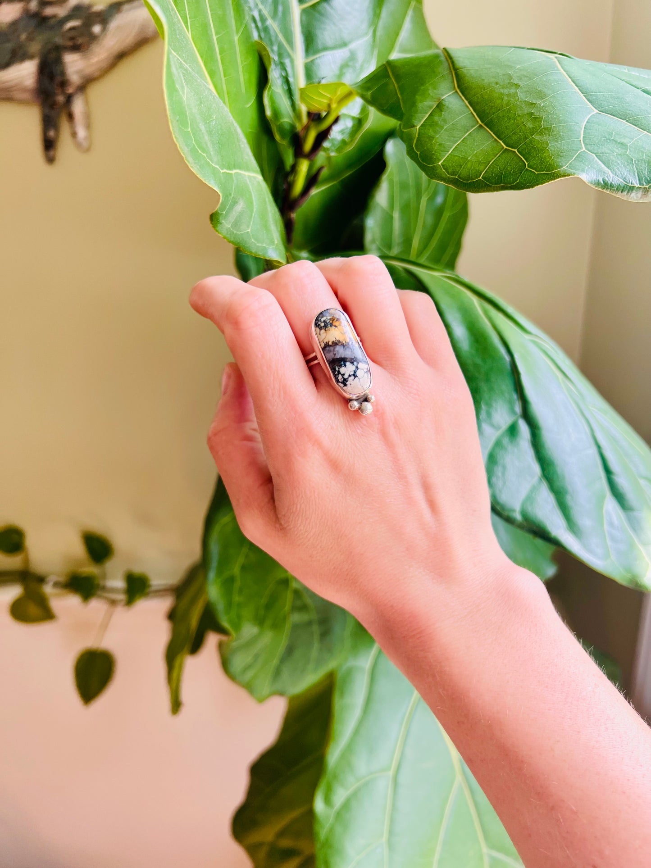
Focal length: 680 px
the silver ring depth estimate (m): 0.20
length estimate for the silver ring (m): 0.03
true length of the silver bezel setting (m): 0.03
